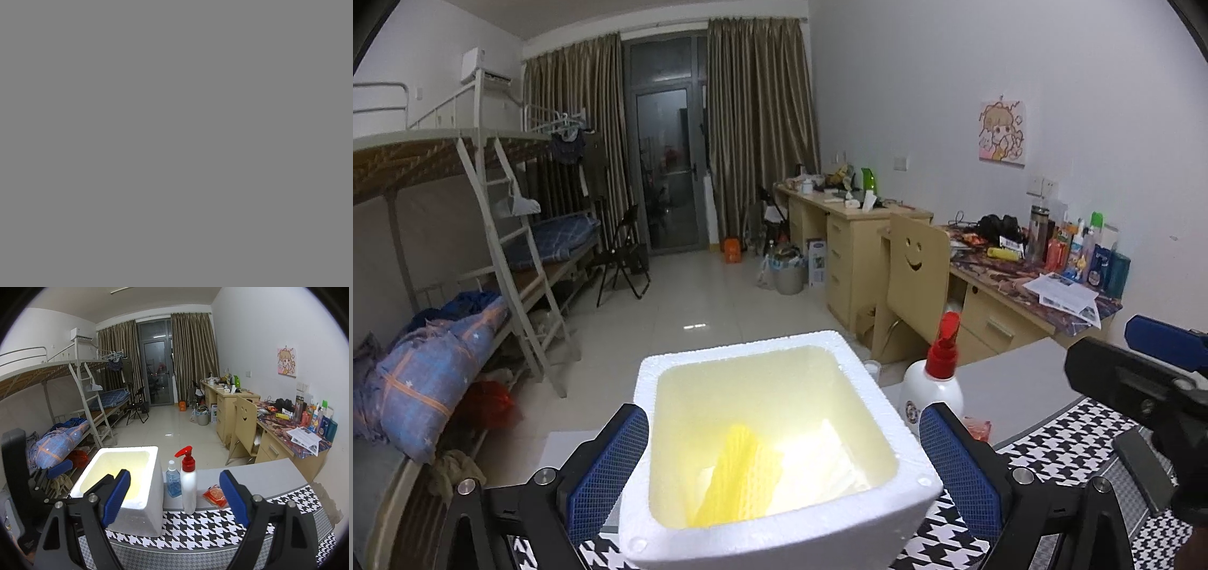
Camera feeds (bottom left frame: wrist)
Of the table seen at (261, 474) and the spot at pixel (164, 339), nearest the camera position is the table seen at (261, 474).
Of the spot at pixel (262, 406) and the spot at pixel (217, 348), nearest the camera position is the spot at pixel (262, 406).
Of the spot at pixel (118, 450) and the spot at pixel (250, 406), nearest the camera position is the spot at pixel (118, 450).
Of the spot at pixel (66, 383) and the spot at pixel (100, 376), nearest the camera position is the spot at pixel (66, 383).
